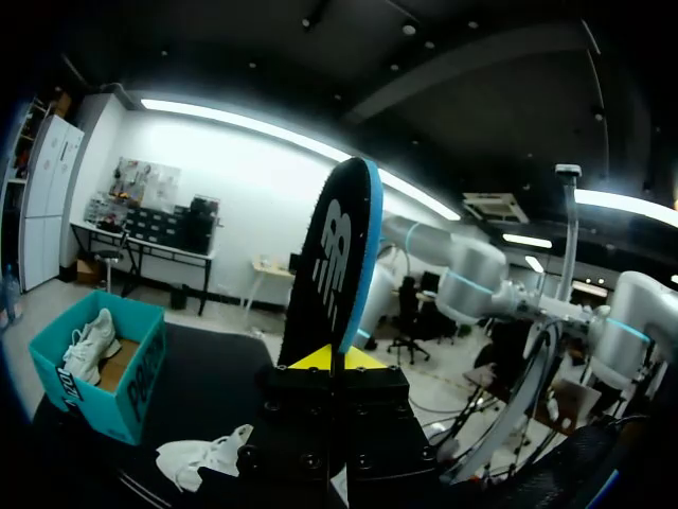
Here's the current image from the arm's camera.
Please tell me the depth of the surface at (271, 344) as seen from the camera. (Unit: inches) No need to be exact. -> 90 inches
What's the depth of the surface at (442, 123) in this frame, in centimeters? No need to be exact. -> 247 centimeters
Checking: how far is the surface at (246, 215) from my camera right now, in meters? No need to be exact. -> 2.76 meters
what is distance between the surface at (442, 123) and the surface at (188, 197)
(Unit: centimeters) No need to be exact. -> 358 centimeters
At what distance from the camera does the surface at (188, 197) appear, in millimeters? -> 2347 millimeters
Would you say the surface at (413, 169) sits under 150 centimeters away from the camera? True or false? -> False
